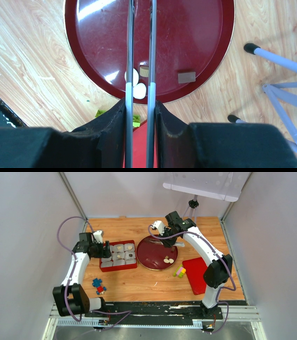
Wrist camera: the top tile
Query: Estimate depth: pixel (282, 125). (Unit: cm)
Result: ~39.3 centimeters
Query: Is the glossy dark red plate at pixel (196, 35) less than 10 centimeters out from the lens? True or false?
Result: False
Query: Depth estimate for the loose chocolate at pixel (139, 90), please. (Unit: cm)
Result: ~30.6 centimeters
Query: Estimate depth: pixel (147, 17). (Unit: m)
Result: ~0.279 meters
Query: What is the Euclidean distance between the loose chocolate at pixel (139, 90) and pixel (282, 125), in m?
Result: ~0.395 meters
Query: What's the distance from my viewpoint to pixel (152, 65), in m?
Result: ~0.132 meters
